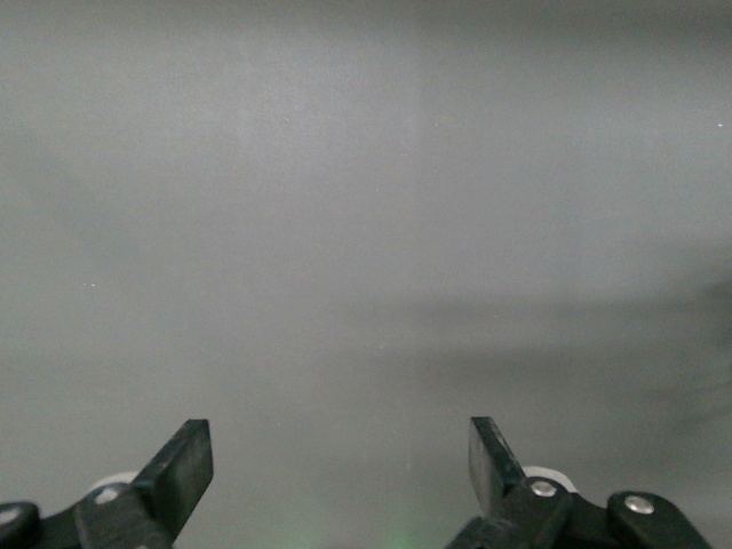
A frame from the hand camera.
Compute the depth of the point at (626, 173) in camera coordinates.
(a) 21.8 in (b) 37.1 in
(a) 21.8 in
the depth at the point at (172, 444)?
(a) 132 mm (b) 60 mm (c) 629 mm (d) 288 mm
(a) 132 mm
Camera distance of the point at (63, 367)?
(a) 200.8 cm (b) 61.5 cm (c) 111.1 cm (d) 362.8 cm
(b) 61.5 cm
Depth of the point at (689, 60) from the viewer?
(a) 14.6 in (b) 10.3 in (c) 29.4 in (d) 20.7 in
(d) 20.7 in
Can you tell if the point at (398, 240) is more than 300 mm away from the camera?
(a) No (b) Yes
(b) Yes
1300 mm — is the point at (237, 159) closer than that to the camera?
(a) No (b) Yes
(b) Yes
